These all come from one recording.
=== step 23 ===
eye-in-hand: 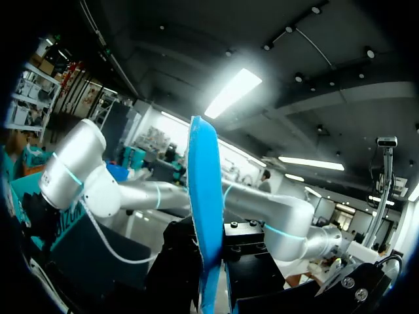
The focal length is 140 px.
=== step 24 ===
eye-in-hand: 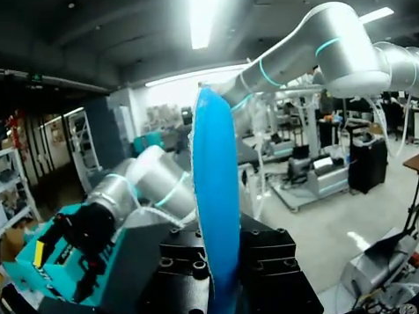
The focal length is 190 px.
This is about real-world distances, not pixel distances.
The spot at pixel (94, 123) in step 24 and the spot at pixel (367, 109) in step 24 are 2.8 metres apart.
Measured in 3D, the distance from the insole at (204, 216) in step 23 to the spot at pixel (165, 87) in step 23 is 5.4 metres.
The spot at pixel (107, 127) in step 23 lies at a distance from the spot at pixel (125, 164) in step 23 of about 0.6 metres.
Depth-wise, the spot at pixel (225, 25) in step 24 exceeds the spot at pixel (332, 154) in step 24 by 1.6 metres.
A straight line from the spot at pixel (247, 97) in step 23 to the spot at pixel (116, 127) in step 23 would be 2.8 metres long.
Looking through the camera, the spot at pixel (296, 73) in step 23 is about 1.7 metres away.
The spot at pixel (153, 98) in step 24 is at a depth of 5.3 metres.
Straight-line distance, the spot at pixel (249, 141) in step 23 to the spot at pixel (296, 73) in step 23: 3.7 metres.
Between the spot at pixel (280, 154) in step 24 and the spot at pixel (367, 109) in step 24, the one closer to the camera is the spot at pixel (367, 109) in step 24.
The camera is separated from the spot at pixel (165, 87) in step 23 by 4.3 metres.
